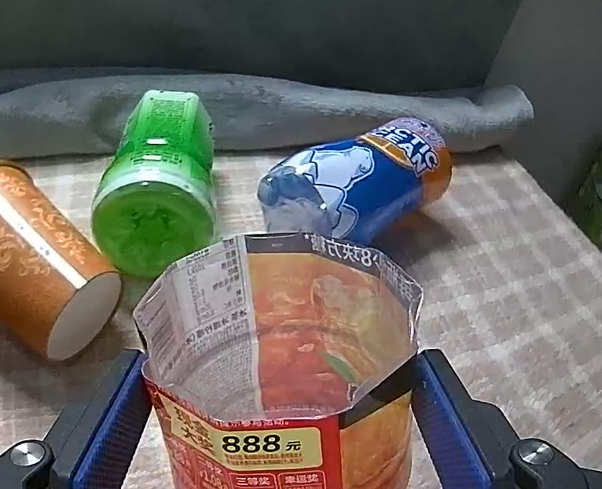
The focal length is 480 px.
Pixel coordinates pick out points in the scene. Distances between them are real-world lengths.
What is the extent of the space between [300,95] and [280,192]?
0.121m

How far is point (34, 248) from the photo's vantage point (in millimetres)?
179

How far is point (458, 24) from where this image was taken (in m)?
0.402

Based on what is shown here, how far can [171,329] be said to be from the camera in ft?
0.405

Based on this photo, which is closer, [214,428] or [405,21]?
[214,428]

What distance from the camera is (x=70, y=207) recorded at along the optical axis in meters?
0.280

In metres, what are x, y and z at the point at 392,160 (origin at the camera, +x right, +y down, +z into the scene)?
(0.054, -0.049, 0.277)

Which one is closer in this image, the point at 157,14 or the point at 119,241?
the point at 119,241

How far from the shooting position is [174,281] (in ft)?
0.443

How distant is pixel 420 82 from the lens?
440 mm

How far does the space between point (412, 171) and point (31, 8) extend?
28.6 cm

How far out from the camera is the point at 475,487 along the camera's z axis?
0.073 metres

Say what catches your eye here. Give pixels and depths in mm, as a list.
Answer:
- green cup (155, 193): 219 mm
- blue cup (355, 189): 251 mm

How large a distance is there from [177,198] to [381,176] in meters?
0.113

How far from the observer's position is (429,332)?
26.3cm

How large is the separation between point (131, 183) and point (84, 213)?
0.281 feet

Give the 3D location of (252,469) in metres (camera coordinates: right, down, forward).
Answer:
(-0.011, 0.054, 0.107)

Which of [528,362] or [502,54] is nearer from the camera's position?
[528,362]
